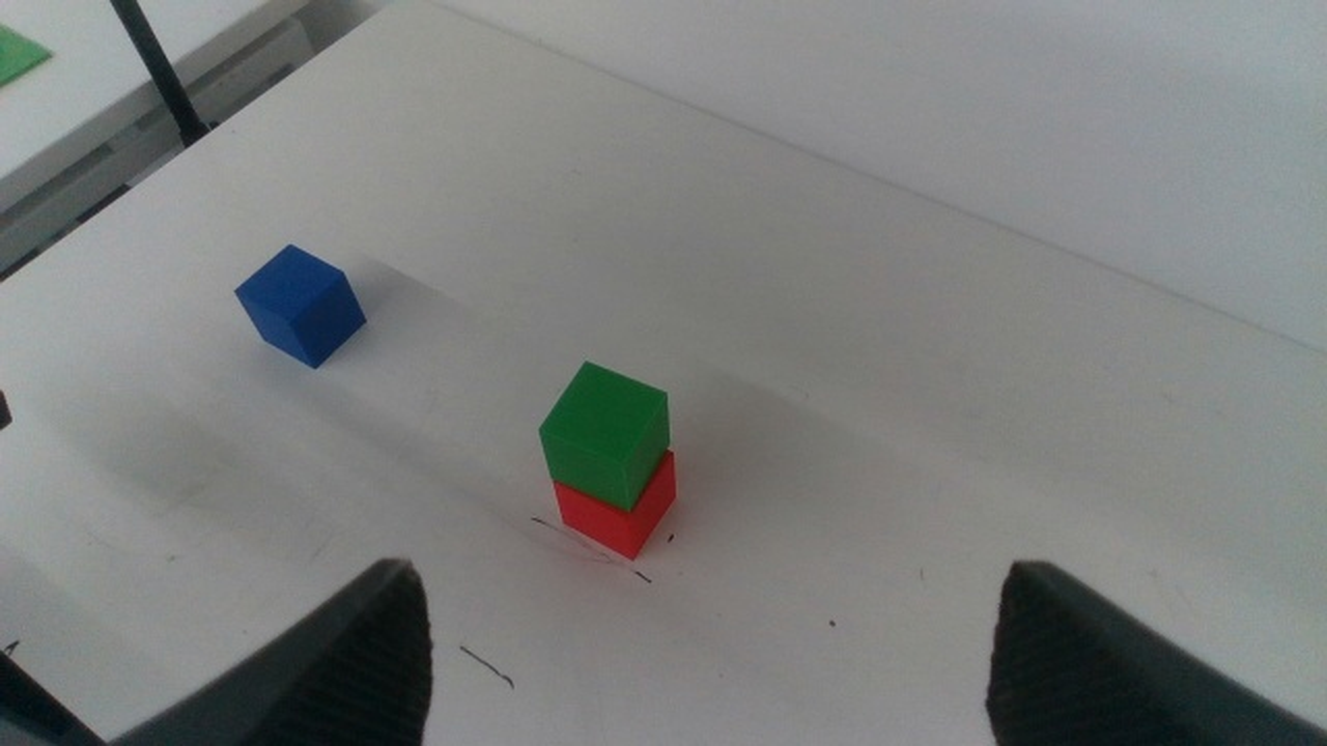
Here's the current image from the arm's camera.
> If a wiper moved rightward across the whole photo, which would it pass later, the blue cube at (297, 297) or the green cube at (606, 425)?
the green cube
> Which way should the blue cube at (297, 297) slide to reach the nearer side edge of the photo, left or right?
left
